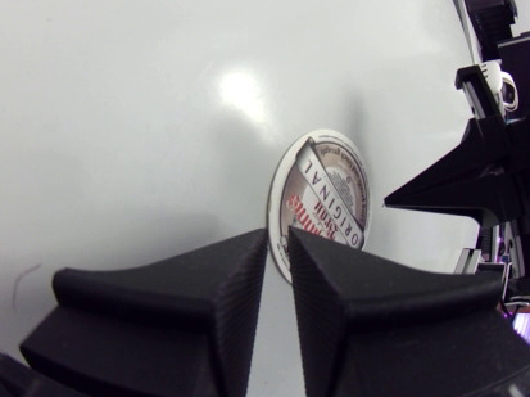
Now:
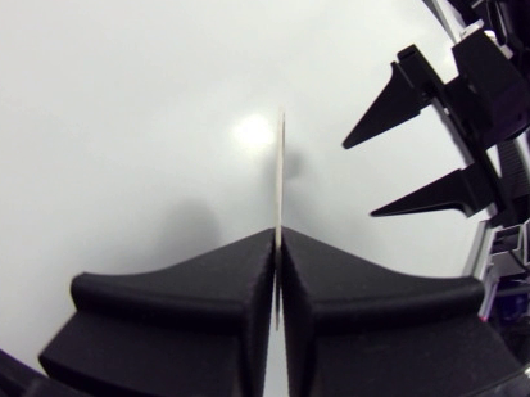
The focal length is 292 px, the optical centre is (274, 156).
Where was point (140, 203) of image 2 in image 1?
[175, 110]
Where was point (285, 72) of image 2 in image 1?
[366, 23]
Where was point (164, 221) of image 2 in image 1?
[205, 151]
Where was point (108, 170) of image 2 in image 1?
[138, 40]
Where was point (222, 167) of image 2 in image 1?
[294, 99]
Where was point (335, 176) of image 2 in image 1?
[388, 157]
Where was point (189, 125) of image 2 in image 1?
[267, 27]
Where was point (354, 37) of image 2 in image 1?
[417, 24]
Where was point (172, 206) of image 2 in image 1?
[222, 130]
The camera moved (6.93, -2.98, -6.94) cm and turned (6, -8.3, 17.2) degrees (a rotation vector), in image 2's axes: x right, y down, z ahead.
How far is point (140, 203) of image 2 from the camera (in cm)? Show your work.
Match in image 1: (175, 110)
Lens distortion: too large to triangulate
Depth ≈ 19.1 cm
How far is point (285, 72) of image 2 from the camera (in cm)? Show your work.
Match in image 1: (366, 23)
Lens distortion: too large to triangulate
Depth ≈ 30.6 cm
